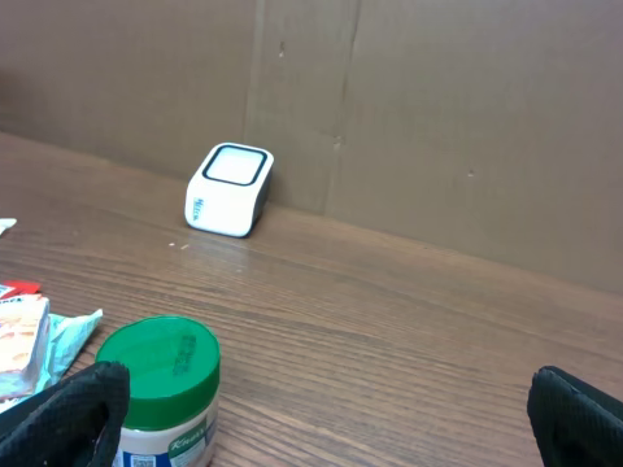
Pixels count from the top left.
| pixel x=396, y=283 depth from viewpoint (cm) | 50.7 |
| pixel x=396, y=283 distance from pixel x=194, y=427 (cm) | 32.5 |
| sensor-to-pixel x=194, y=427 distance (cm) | 23.2 |
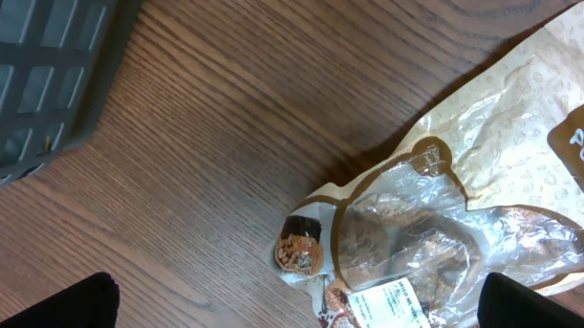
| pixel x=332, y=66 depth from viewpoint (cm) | 21.4 |
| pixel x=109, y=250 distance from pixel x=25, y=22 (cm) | 18.9 |
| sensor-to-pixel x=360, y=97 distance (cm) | 21.4 |
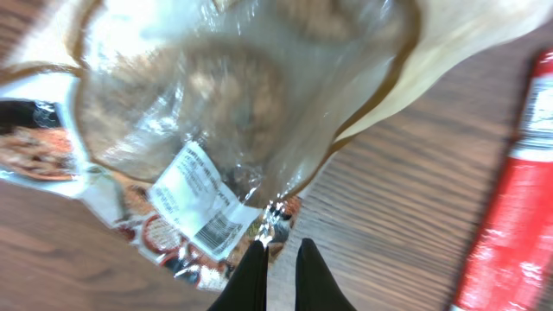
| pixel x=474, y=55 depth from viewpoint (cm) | 11.2 |
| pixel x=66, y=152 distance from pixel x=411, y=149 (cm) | 15.5 |
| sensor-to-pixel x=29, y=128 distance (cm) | 11.9 |
